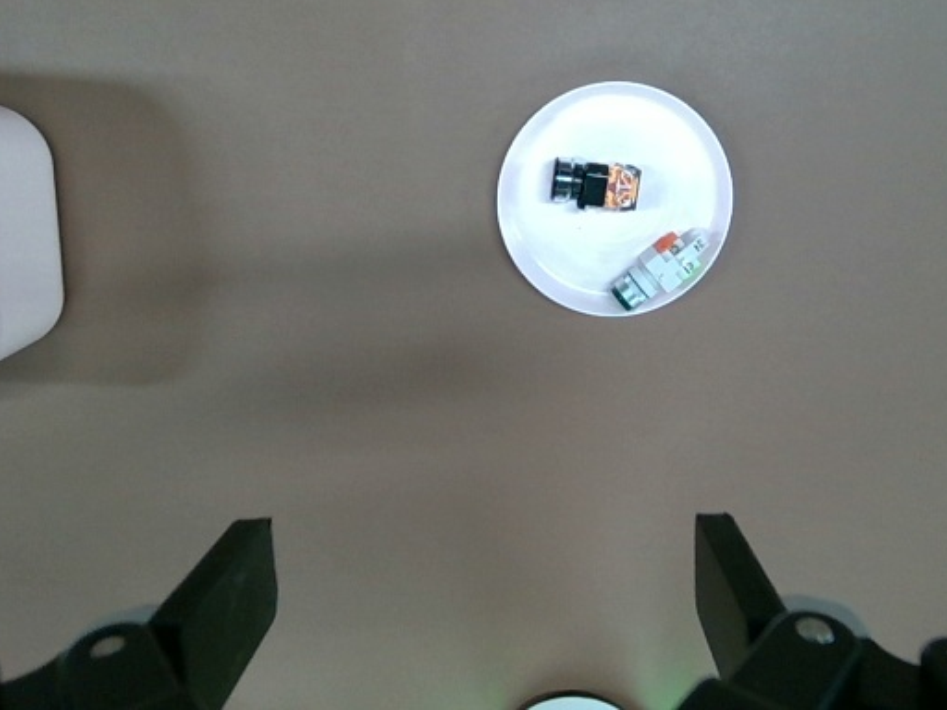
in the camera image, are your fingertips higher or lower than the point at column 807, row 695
In the camera image, the fingertips appear higher than the point at column 807, row 695.
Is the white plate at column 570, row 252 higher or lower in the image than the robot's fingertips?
In the image, the white plate at column 570, row 252 appears higher than the robot's fingertips.
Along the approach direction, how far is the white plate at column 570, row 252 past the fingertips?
Counting only the direction the gripper points, the white plate at column 570, row 252 is ahead of the jaw tips by 42.5 cm.
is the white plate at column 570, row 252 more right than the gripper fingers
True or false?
True
